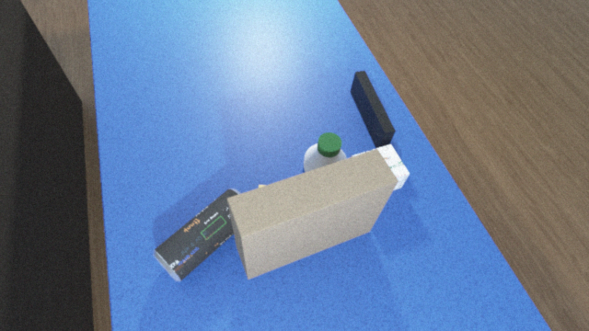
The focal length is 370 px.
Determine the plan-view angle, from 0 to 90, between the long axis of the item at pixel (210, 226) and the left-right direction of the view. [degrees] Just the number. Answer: 47
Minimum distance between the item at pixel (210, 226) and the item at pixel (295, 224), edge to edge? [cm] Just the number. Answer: 1.0
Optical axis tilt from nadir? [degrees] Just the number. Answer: 33
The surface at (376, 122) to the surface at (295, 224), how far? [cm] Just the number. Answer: 27.5
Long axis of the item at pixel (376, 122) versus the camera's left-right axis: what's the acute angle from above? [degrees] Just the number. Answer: 75
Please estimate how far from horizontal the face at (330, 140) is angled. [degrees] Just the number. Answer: 0
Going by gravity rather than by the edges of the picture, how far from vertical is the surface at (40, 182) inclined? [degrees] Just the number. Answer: 0
